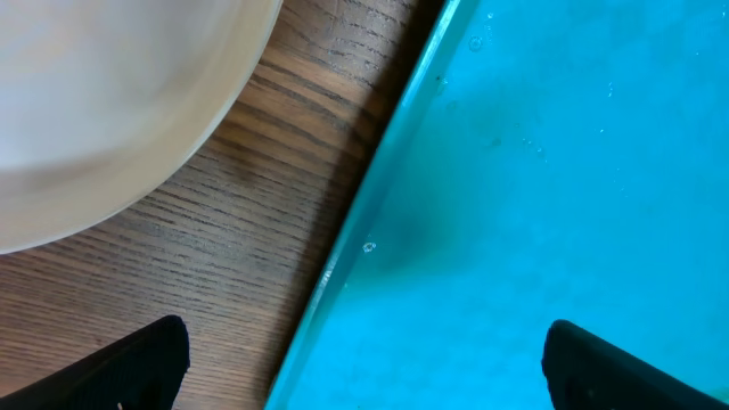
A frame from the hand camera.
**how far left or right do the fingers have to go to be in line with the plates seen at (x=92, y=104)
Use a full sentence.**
The horizontal offset in the image from the tool tip to the plates seen at (x=92, y=104) is 7.8 cm to the left.

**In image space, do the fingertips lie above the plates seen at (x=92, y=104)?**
No.

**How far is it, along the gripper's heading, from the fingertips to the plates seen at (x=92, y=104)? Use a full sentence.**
The forward distance from the fingertips along the gripper's pointing direction to the plates seen at (x=92, y=104) is 3.6 cm.

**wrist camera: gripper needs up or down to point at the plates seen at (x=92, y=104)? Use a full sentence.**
In my own camera frame, to point at the plates seen at (x=92, y=104) I have to go up.

